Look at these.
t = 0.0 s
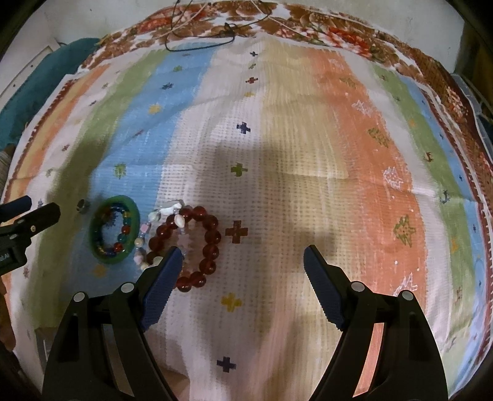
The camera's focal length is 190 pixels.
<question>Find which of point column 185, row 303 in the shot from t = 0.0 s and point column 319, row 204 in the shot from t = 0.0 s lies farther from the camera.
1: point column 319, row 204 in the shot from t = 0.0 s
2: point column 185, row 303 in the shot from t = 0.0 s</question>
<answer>1: point column 319, row 204 in the shot from t = 0.0 s</answer>
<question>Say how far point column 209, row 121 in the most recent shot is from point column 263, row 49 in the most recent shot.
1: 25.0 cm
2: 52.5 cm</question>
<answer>1: 25.0 cm</answer>
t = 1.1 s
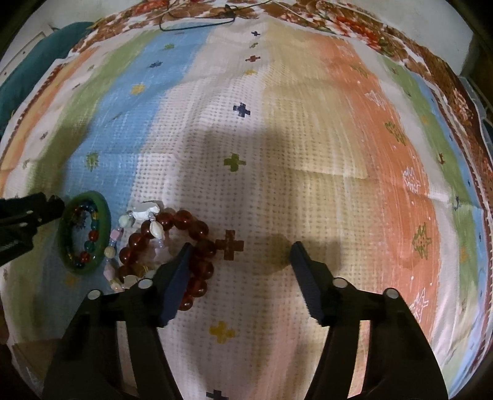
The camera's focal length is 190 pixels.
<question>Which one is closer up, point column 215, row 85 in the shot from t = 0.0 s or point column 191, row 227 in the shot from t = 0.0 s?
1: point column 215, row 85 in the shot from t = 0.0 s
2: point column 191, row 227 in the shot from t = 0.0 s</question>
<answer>2: point column 191, row 227 in the shot from t = 0.0 s</answer>
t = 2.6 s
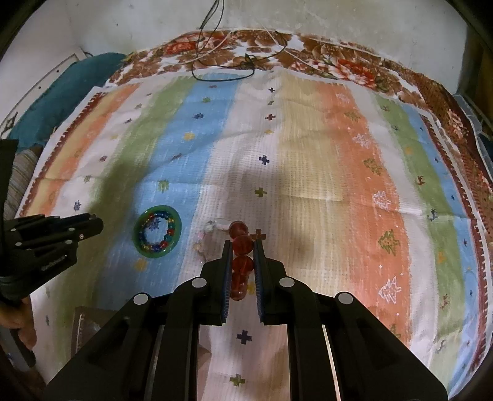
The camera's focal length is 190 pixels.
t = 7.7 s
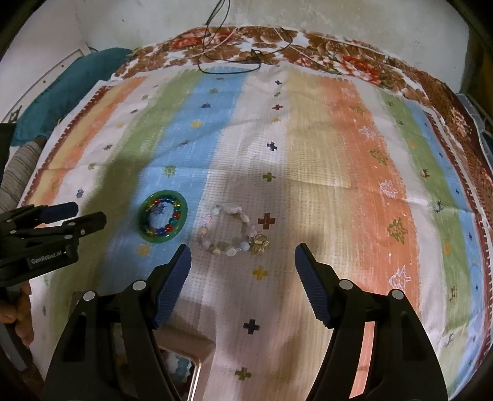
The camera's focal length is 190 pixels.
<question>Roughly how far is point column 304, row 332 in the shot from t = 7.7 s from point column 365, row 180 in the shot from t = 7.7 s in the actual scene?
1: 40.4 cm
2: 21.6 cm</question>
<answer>2: 21.6 cm</answer>
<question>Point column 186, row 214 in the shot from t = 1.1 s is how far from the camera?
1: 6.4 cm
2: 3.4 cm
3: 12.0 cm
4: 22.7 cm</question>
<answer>3: 12.0 cm</answer>
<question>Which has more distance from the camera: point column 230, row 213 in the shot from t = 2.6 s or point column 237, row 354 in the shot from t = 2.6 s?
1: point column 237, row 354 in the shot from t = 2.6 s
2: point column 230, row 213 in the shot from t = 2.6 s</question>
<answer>2: point column 230, row 213 in the shot from t = 2.6 s</answer>
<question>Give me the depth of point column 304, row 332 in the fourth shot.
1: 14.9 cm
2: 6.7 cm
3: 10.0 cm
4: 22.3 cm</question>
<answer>1: 14.9 cm</answer>
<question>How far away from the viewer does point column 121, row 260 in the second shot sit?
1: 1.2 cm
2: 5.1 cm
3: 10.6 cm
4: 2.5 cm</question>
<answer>3: 10.6 cm</answer>
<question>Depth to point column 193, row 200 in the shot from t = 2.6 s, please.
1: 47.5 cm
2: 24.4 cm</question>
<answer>2: 24.4 cm</answer>
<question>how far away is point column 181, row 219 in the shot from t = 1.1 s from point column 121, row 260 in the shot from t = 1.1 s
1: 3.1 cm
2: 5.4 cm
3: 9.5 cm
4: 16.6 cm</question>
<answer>2: 5.4 cm</answer>
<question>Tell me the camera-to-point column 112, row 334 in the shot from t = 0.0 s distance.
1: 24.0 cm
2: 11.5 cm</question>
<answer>2: 11.5 cm</answer>
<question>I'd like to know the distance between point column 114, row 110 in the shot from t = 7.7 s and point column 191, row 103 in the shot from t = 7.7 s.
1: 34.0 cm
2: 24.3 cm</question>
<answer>2: 24.3 cm</answer>
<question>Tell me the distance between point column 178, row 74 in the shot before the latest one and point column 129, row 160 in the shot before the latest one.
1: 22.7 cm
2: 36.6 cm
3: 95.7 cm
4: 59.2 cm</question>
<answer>2: 36.6 cm</answer>
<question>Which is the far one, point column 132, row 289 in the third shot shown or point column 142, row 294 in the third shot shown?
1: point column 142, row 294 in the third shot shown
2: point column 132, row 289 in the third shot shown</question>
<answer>2: point column 132, row 289 in the third shot shown</answer>
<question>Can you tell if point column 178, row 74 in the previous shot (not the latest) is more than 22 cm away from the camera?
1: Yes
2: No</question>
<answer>1: Yes</answer>
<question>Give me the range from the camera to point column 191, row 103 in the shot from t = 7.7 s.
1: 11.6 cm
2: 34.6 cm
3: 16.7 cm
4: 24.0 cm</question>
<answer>2: 34.6 cm</answer>
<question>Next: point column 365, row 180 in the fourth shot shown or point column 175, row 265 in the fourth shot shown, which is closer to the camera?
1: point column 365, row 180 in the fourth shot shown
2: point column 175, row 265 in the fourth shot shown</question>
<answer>2: point column 175, row 265 in the fourth shot shown</answer>
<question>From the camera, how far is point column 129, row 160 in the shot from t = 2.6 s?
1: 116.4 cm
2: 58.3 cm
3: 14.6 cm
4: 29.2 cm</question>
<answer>4: 29.2 cm</answer>
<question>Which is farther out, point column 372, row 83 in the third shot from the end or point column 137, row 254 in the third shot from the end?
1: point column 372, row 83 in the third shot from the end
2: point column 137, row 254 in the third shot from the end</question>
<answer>1: point column 372, row 83 in the third shot from the end</answer>
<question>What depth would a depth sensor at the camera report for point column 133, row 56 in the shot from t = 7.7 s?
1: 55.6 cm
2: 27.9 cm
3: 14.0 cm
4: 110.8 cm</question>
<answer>1: 55.6 cm</answer>
